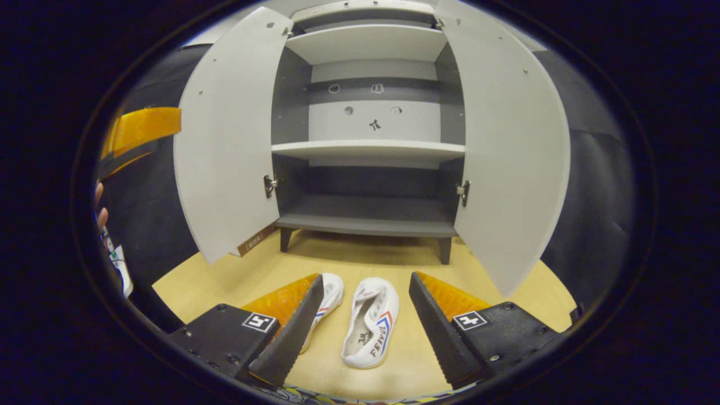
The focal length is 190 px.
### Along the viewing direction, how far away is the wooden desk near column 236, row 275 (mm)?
329 mm.

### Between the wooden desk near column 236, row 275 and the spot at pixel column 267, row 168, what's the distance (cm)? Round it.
30 cm.

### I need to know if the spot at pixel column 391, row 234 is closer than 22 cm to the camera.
No.

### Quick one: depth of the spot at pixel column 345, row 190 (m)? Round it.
0.61 m.

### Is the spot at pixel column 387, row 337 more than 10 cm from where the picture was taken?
Yes.

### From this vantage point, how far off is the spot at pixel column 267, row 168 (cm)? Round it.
35 cm.

